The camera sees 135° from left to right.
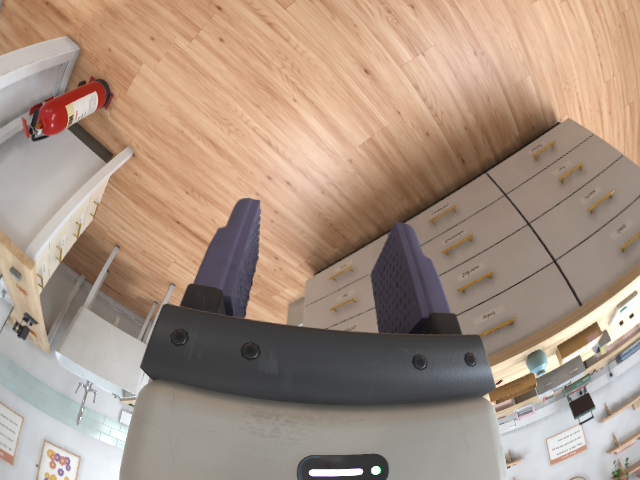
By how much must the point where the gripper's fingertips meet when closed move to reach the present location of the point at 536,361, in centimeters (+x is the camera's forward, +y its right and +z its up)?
(40.6, 60.6, -34.0)

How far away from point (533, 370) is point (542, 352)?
0.188 ft

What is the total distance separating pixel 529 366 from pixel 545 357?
2.15 inches

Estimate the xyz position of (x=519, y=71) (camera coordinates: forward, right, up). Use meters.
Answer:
(0.795, 0.869, 0.734)

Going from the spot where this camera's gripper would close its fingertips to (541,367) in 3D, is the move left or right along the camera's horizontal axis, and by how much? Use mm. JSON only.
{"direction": "right", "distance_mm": 621}

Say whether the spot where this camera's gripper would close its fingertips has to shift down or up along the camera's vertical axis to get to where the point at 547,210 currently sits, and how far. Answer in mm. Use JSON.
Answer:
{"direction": "up", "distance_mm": 107}

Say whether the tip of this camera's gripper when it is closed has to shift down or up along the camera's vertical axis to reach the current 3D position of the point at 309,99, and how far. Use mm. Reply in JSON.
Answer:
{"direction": "up", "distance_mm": 553}

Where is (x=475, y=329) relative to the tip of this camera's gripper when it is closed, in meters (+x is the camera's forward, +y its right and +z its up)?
(0.598, 0.490, -0.282)

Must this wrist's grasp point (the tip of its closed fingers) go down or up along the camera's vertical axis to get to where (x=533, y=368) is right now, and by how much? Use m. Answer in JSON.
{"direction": "down", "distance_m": 0.361}

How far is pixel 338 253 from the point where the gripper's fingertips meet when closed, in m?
1.412

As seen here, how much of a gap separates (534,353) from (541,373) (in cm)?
6.6

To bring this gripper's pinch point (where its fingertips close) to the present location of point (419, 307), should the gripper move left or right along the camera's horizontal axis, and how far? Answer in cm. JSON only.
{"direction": "right", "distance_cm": 3.3}

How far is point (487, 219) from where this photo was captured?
0.922 metres

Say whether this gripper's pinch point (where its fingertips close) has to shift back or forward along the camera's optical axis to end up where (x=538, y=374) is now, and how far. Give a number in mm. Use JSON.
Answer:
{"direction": "forward", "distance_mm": 392}

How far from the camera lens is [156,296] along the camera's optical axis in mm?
1904

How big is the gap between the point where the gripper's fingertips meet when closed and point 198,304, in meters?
0.073

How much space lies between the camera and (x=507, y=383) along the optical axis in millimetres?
776

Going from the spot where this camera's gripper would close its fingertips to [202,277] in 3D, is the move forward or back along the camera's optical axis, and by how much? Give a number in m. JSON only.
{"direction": "back", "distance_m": 0.053}

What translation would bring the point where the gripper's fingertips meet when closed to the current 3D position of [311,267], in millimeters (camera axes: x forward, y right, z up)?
(1488, -52, -164)

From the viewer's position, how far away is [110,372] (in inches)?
42.37
